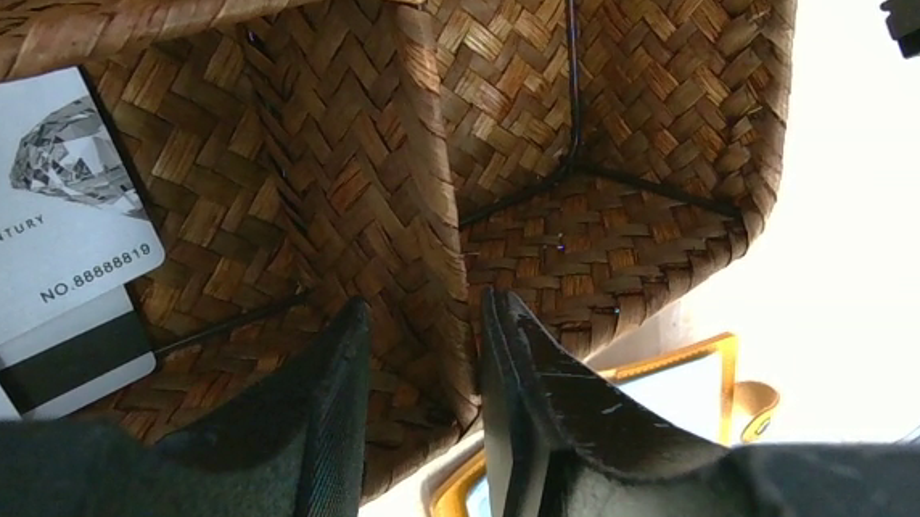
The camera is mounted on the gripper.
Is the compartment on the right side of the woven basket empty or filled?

Empty

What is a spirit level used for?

A spirit level is used to check whether a surface is perfectly horizontal or vertical.

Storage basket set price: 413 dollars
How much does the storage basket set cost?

The storage basket set costs 413 dollars.

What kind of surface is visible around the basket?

A plain white surface

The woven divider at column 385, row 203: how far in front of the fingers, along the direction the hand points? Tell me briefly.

0.5 inches forward.

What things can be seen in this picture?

There is a brown woven basket with compartments, some cards, a clear item with an orange-yellow border, and dark gripper fingers.

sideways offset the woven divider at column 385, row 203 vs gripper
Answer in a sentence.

I'd say 0.4 inches to the left.

